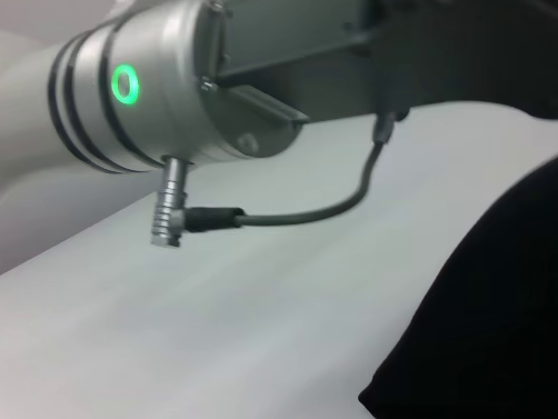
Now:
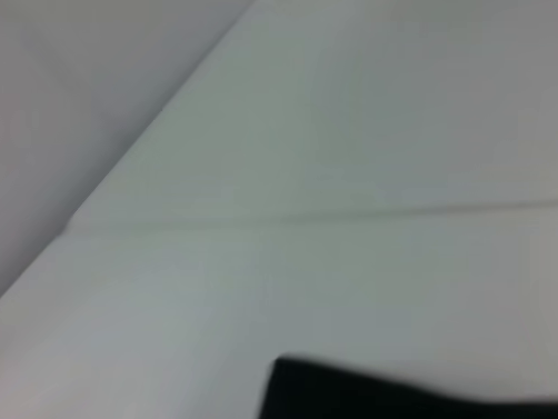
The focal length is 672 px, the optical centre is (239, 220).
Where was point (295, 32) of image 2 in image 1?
out of view
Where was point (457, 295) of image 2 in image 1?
out of view
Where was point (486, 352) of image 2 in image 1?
out of view
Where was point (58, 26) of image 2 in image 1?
out of view
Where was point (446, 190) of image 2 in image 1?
out of view
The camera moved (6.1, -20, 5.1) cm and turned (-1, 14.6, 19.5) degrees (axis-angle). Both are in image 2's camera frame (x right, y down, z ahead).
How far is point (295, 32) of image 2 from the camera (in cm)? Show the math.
Same point in image 1: out of view, so can't triangulate
Depth by eye ~ 93.5 cm
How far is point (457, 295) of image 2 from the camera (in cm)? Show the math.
Same point in image 1: out of view, so can't triangulate
Depth by eye ~ 40.3 cm
